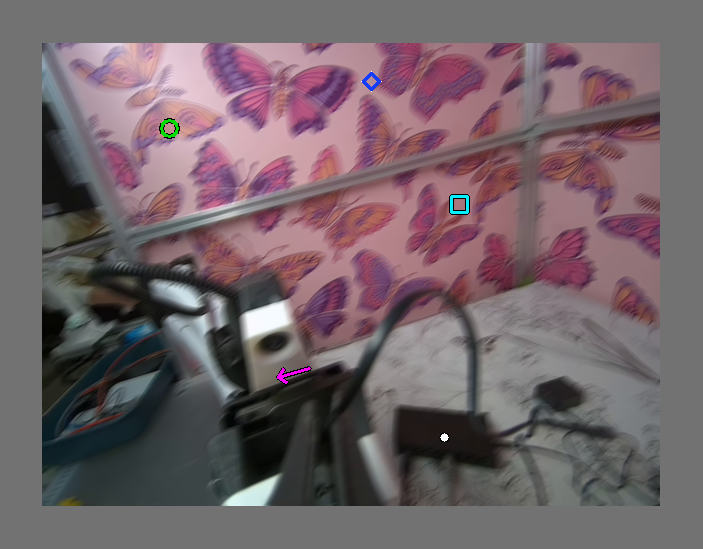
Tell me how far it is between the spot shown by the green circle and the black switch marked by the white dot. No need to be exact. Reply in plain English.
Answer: Around 0.76 meters.
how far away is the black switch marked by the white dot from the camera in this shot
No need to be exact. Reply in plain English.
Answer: 0.42 meters.
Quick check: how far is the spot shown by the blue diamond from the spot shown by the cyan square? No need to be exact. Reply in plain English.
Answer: Just about 0.37 meters.
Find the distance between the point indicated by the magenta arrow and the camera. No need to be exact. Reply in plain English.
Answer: Looks like 0.20 meters.
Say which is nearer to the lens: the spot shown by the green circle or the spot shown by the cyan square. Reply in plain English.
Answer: Closer: the spot shown by the green circle
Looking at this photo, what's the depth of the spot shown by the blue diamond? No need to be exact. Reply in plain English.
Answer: The spot shown by the blue diamond sits about 0.60 meters away.
